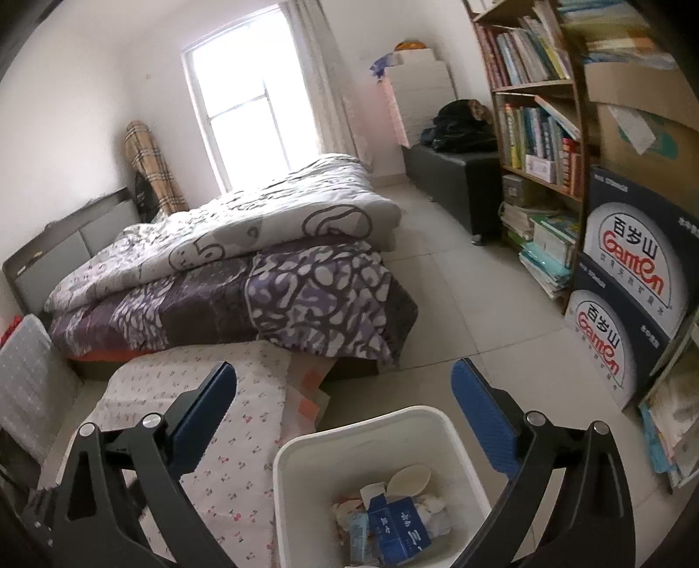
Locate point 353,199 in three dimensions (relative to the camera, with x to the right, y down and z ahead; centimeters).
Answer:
(2.2, -20.8, 59.2)

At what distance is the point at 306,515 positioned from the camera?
27.3 cm

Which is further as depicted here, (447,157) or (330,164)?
(330,164)

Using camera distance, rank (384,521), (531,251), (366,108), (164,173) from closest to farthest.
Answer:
(384,521) → (531,251) → (366,108) → (164,173)

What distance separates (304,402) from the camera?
451 mm

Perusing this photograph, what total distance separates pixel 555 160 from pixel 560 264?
319 millimetres

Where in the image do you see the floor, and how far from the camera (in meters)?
(475, 323), 0.740 meters

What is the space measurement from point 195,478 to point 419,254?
1.122 meters

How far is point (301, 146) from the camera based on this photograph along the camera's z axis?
7.279ft

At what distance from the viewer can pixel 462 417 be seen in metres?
0.516

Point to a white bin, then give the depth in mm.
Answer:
(314, 472), 329 mm

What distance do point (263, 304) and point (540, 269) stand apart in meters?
0.792

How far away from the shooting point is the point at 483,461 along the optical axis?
412mm

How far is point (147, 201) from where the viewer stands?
190.9 centimetres

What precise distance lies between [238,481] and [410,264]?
1010 mm

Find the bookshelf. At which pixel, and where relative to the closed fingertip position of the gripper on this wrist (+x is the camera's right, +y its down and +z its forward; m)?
(537, 122), offset (0.612, -0.567, 0.435)

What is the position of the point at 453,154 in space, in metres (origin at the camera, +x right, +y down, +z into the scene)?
(0.497, -0.616, 1.047)

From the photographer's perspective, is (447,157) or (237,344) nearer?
(237,344)

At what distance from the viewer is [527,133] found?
63.8 cm

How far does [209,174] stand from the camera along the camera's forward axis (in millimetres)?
2298

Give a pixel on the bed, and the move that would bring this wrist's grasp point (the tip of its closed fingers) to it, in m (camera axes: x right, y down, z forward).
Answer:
(228, 270), offset (-0.273, -0.083, 0.463)
